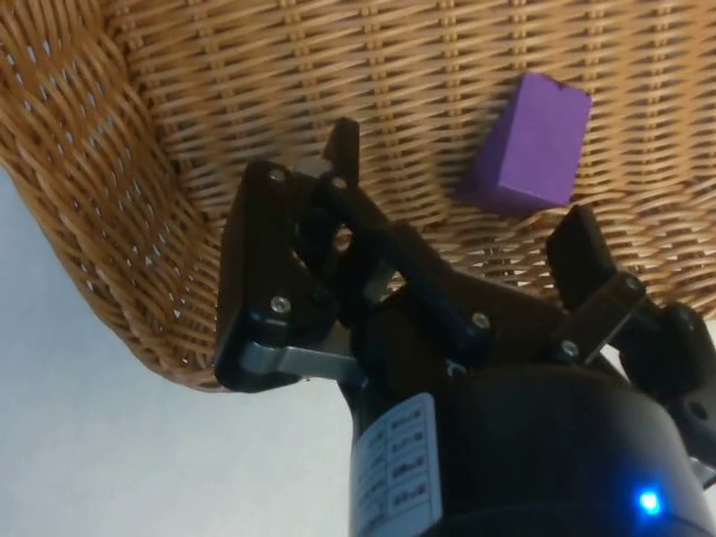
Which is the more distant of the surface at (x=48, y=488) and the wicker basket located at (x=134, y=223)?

surface at (x=48, y=488)

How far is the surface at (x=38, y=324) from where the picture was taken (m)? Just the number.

0.339

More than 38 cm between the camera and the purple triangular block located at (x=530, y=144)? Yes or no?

No

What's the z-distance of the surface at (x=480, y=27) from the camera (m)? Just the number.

0.240

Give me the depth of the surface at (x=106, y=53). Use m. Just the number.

0.239

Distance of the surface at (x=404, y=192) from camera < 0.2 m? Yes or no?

No

